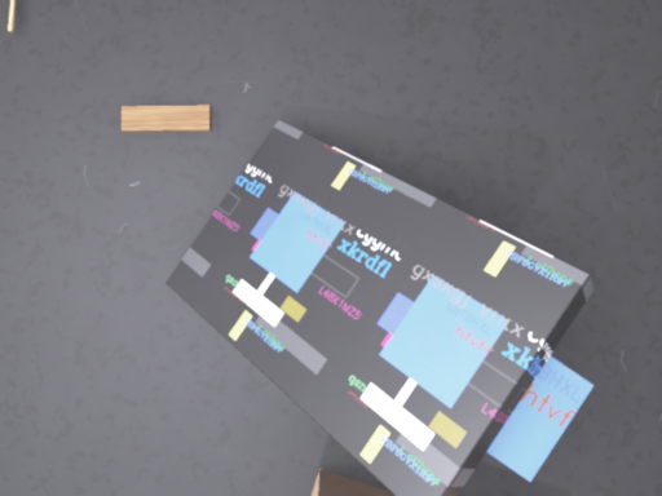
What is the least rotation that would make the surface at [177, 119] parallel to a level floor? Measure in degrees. 0
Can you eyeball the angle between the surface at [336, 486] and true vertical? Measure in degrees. 0
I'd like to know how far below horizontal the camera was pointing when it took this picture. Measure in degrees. 87
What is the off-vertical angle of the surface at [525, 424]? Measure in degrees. 90
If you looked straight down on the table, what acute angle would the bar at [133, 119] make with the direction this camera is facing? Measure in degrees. 88
